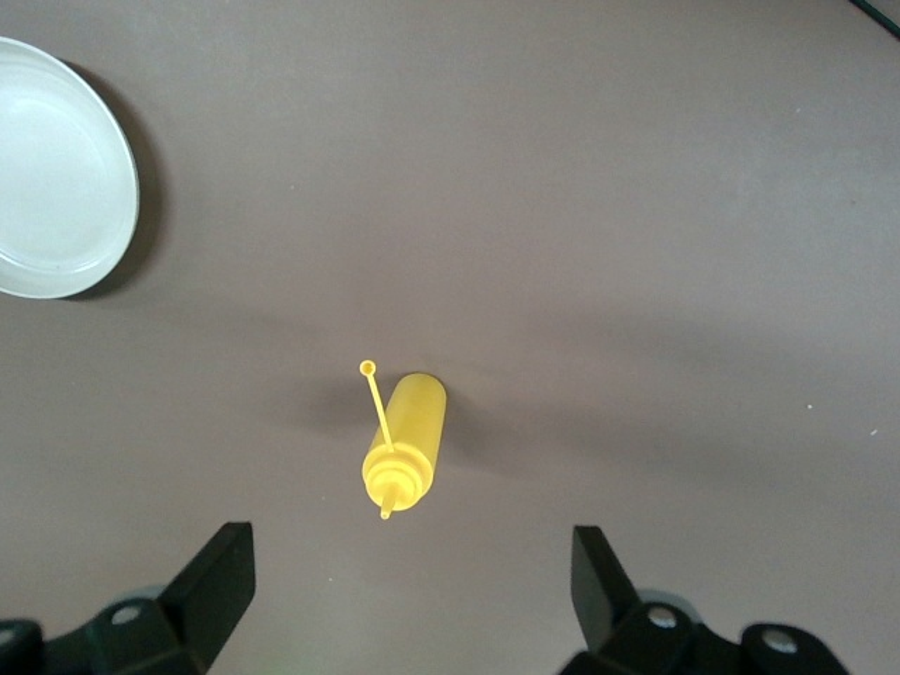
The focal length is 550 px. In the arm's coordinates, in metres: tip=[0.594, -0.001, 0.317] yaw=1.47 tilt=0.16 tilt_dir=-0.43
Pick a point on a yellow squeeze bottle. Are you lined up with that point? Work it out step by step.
Yellow squeeze bottle: pixel (398, 467)
Going straight down, the gripper lands at: (455, 313)
Offset right in the image ≈ -0.032 m
Offset up in the image ≈ -0.070 m
Image right, in the arm's axes = (cos(yaw), sin(yaw)) = (cos(1.47), sin(1.47)) = (0.101, 0.995)
Image up, in the arm's axes = (-sin(yaw), cos(yaw)) = (-0.995, 0.101)
Move = offset right × image right + offset up × image up = -0.032 × (0.101, 0.995) + (-0.070) × (-0.995, 0.101) = (0.066, -0.039) m
Target = tip + move = (0.594, -0.001) + (0.066, -0.039) = (0.660, -0.040) m
Distance to move = √(0.066² + (-0.039)²) = 0.077 m
Lined up (within 0.02 m)? 0.077 ≥ 0.02, so no
